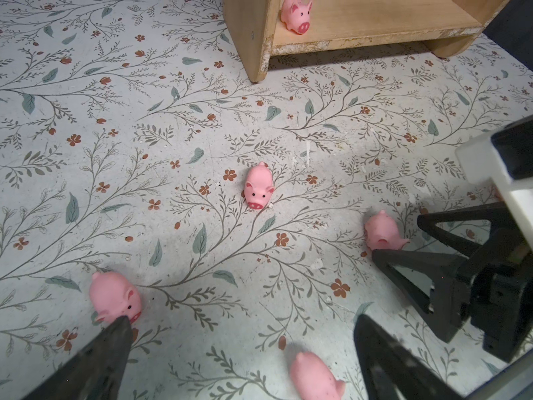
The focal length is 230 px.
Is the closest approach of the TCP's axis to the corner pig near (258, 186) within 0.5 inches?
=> No.
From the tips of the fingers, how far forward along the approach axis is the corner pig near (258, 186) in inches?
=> Approx. 6.5 inches.
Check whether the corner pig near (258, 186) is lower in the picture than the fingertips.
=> No.
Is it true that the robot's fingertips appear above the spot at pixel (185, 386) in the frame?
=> Yes.
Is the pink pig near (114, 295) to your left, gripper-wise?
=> Yes.
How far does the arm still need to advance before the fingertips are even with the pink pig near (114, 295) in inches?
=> Approx. 2.9 inches.
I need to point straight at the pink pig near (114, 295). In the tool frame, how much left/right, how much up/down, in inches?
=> Left: 4.1 inches, down: 2.4 inches.
